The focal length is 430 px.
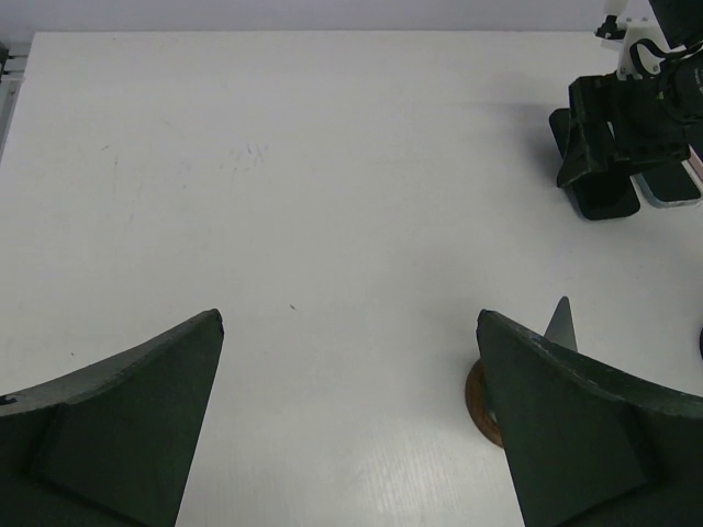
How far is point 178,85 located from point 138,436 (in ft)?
1.813

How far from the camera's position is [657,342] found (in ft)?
1.456

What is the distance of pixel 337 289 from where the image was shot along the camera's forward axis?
0.432 metres

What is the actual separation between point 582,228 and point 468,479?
316 mm

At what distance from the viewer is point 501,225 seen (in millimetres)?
492

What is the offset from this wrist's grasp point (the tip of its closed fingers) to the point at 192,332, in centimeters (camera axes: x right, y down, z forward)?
(-4.4, 0.0, -2.7)

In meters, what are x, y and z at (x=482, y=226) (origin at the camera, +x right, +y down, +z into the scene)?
(0.146, -0.049, 0.488)

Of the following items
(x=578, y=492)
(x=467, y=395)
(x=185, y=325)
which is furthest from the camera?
(x=467, y=395)

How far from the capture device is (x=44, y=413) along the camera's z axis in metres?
0.065

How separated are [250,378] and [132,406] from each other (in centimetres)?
30.4

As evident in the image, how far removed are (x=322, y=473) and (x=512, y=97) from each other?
53.7 cm

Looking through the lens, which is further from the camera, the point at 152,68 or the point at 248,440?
the point at 152,68

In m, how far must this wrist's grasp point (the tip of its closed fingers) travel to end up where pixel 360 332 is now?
0.267

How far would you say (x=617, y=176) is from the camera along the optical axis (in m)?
0.515

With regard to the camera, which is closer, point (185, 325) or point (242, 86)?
point (185, 325)

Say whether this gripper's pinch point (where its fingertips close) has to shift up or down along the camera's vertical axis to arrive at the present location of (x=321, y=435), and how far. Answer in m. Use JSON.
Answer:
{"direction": "down", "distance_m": 0.123}

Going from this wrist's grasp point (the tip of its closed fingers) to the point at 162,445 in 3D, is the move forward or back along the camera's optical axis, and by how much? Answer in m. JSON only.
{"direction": "back", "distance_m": 0.047}

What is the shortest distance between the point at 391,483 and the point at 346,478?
0.038 meters

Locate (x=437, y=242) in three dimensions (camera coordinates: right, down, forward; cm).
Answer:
(9.1, -3.1, 47.1)

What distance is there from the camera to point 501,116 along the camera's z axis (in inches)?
22.68

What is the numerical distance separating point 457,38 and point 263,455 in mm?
626

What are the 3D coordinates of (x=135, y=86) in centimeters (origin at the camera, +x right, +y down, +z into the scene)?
(-27.3, -23.0, 53.2)

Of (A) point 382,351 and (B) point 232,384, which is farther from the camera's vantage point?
(A) point 382,351

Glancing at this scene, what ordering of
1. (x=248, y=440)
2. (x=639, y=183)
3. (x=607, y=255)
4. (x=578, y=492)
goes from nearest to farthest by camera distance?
(x=578, y=492) → (x=248, y=440) → (x=607, y=255) → (x=639, y=183)

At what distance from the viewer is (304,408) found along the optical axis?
0.375 meters

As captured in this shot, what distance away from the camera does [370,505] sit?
1.133 feet

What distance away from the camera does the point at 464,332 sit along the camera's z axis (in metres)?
0.425
